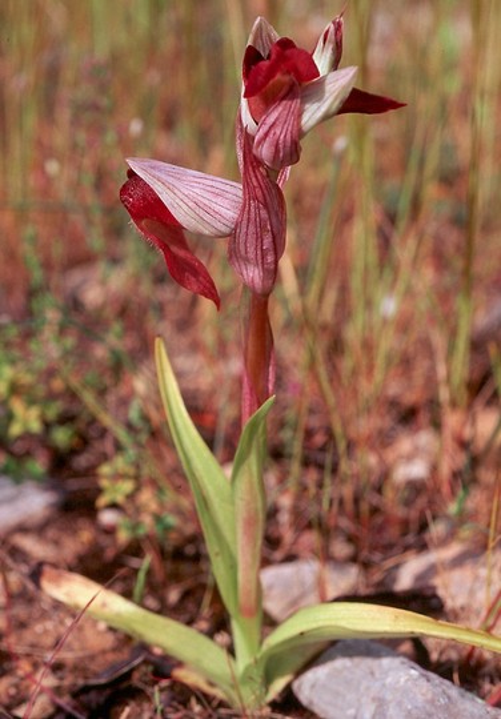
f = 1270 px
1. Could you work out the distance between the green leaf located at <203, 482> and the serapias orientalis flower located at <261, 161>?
about 3.4 in
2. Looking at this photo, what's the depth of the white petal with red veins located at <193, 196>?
about 10.4 in
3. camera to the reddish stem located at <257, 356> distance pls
about 11.3 in
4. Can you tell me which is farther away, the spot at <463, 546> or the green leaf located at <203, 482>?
the spot at <463, 546>
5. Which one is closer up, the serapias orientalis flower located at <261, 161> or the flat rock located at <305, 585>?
the serapias orientalis flower
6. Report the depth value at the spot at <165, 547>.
about 15.9 in
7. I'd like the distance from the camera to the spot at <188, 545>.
about 16.1 in
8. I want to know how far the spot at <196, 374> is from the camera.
about 19.6 in
